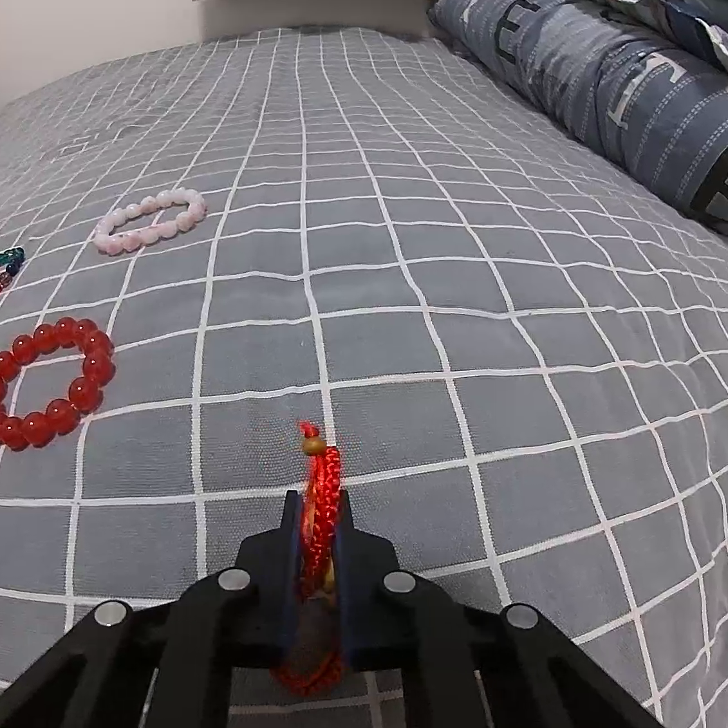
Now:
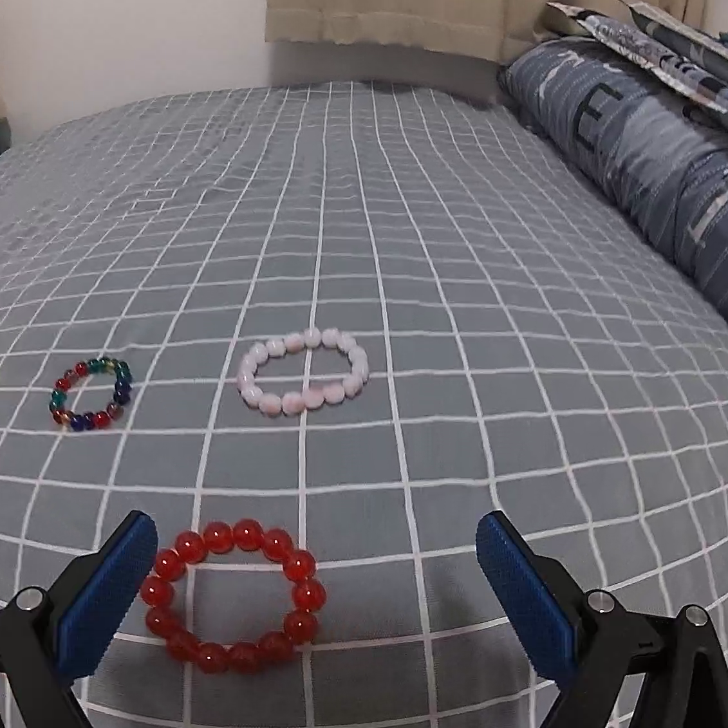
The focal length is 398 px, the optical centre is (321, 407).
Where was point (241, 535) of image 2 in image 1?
[59, 330]
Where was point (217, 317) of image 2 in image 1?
[99, 205]
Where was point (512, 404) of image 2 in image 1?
[342, 219]
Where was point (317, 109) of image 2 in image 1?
[243, 54]
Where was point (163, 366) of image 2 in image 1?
[48, 244]
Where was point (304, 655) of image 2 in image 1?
[84, 424]
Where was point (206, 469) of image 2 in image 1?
[54, 297]
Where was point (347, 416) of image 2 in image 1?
[177, 244]
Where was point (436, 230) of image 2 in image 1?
[323, 125]
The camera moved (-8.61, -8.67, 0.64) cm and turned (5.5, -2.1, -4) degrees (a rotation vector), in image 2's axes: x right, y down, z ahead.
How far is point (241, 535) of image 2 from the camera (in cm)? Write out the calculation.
Same point in image 1: (59, 330)
Lens distortion: too large to triangulate
Depth: about 16.6 cm
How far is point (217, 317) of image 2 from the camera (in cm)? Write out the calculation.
Same point in image 1: (99, 205)
Lens distortion: too large to triangulate
Depth: about 27.3 cm
